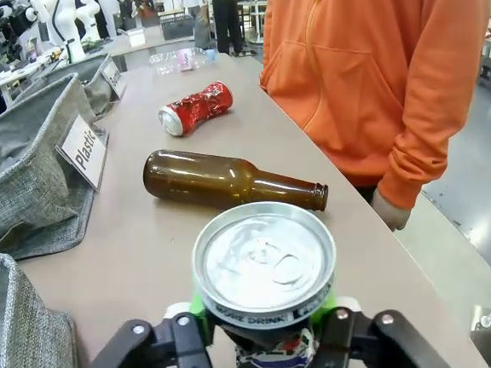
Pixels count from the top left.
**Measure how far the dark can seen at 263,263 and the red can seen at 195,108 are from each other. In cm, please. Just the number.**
40.4

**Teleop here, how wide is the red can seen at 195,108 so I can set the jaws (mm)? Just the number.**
47

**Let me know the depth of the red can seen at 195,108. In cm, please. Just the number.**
46.2

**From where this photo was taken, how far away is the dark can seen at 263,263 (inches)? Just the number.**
4.1

